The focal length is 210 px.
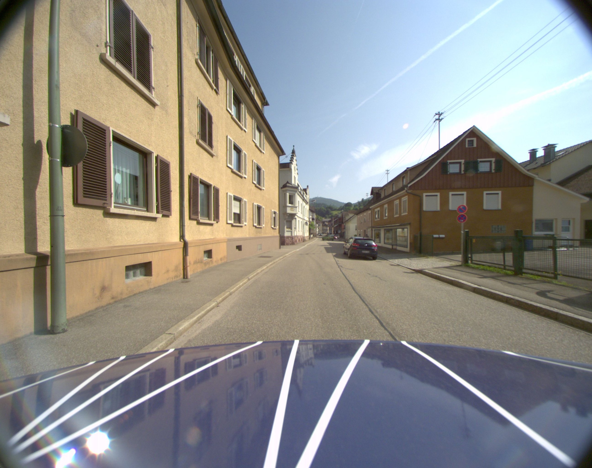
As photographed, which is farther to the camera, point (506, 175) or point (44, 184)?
point (506, 175)

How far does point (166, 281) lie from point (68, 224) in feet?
8.79

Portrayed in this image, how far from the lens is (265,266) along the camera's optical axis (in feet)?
33.7

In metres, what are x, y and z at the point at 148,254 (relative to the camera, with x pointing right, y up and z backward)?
(-3.52, -0.43, -4.92)

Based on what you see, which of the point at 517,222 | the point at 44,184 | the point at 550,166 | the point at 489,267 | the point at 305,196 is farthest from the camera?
the point at 305,196

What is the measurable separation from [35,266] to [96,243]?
3.08 feet

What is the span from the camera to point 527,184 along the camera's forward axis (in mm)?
15536

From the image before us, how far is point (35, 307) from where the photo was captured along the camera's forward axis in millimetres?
2854

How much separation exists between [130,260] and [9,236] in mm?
1838

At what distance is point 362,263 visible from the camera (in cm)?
1200

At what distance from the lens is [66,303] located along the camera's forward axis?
323 cm

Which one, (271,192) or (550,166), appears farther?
(550,166)

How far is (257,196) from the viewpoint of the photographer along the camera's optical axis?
14.8m

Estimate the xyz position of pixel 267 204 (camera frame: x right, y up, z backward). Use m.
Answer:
(-2.43, 2.59, -17.10)

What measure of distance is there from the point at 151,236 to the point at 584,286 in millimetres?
12166

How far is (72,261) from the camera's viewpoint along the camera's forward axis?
336 centimetres

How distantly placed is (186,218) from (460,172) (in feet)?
63.3

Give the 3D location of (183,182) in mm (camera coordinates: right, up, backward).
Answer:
(-3621, 1700, -6605)

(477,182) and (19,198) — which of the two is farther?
(477,182)

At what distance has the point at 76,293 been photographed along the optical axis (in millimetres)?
3365

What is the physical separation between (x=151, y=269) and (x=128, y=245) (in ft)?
2.73

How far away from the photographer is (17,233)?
274cm

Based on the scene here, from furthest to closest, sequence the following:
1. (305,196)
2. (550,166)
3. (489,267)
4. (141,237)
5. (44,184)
(305,196), (550,166), (489,267), (141,237), (44,184)
